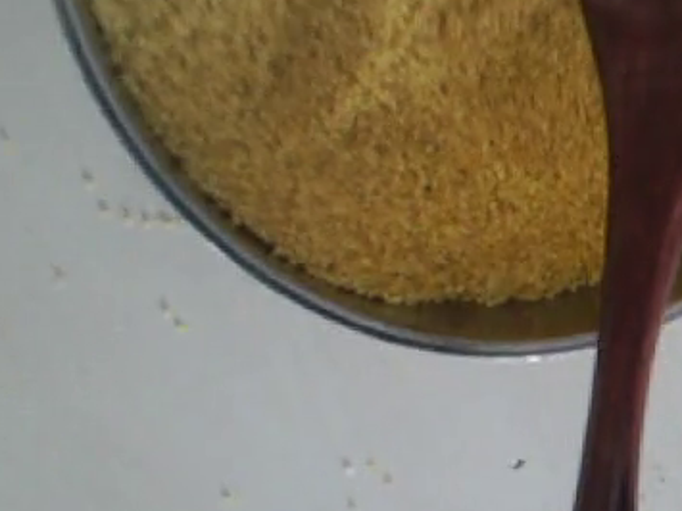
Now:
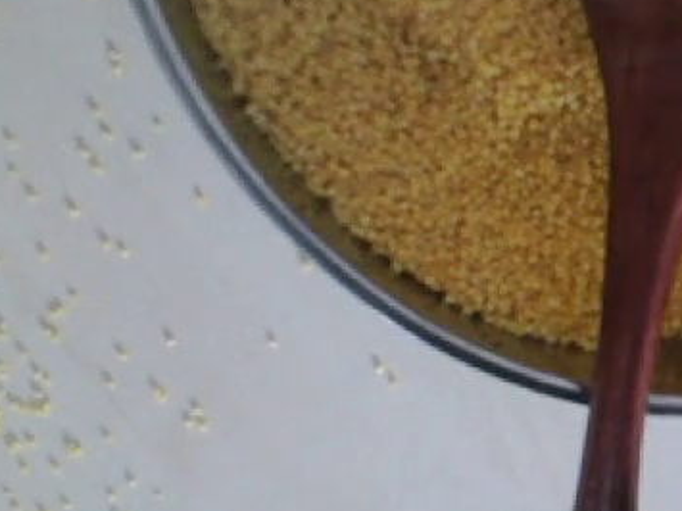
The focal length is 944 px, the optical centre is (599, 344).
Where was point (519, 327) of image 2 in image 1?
[336, 279]
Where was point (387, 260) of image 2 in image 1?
[227, 214]
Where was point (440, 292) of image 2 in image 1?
[271, 245]
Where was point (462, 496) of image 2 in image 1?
[238, 430]
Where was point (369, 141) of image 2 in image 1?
[221, 114]
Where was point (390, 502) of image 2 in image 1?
[169, 432]
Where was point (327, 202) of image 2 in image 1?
[181, 160]
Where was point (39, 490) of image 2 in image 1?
out of view
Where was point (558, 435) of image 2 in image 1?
[333, 380]
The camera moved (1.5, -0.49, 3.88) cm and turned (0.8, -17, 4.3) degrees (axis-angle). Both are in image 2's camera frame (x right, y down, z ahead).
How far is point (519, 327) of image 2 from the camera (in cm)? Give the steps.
Match in image 1: (336, 279)
Lens distortion: small
With the camera's turn undone = (336, 279) rotated by (-0.8, 17, -4.3) degrees = (619, 303)
Parallax in x = 619 − 519 = 100 px
Pixels from centre = 619 − 599 = 20 px
Depth = (focal length × move right − pixels from centre × move ahead) ÷ parallax = (944 × 1.5 − 20 × 3.88) ÷ 100 = (1416 − 77.6) ÷ 100 = 1338.4 ÷ 100 = 13.4 cm
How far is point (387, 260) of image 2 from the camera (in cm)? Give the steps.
Match in image 1: (227, 214)
Lens distortion: small
With the camera's turn undone = (227, 214) rotated by (-0.8, 17, -4.3) degrees = (517, 252)
Parallax in x = 517 − 387 = 130 px
Pixels from centre = 517 − 599 = -82 px
Depth = (focal length × move right − pixels from centre × move ahead) ÷ parallax = (944 × 1.5 − (-82) × 3.88) ÷ 130 = (1416 − (-318.16)) ÷ 130 = 1734.16 ÷ 130 = 13.3 cm
